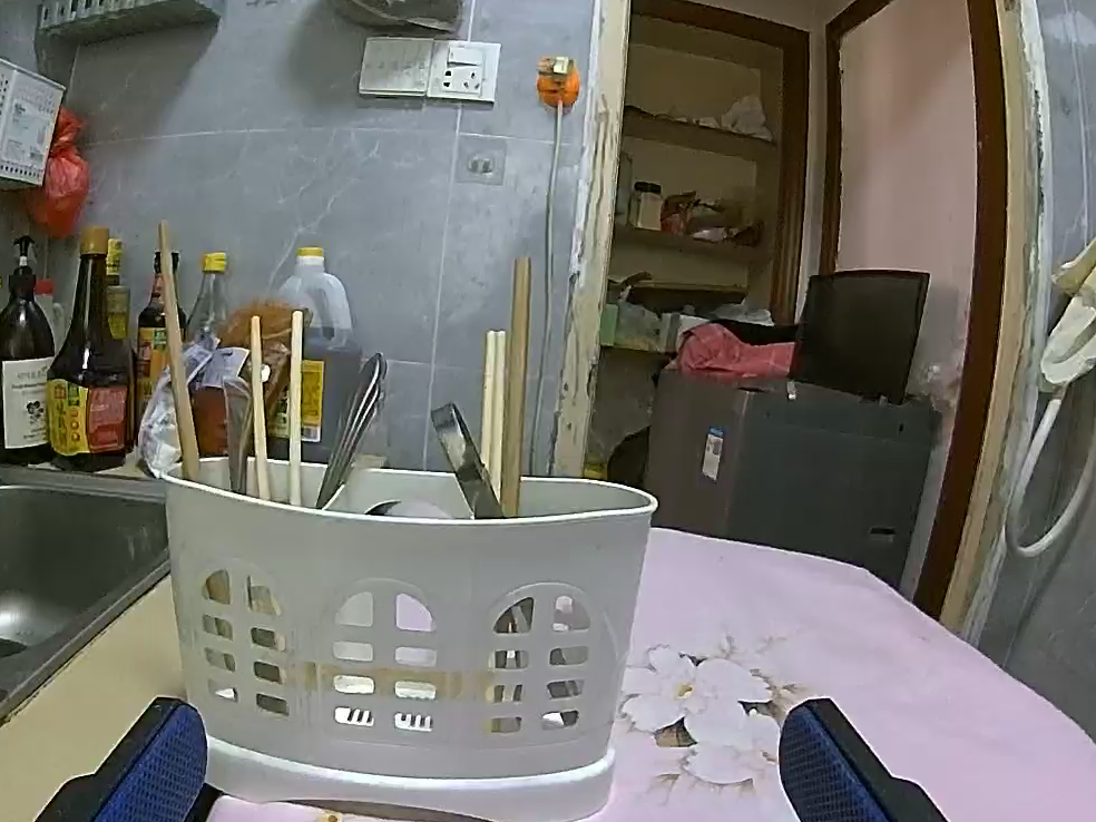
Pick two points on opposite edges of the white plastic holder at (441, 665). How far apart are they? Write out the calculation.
Actual span ≈ 13.9 cm
Edges: (393, 807), (412, 471)
Apparent span = √((412 − 393)² + (807 − 471)²) = 337 px
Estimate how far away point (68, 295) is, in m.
0.779
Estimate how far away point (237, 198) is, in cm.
77.7
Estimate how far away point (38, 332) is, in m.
0.642
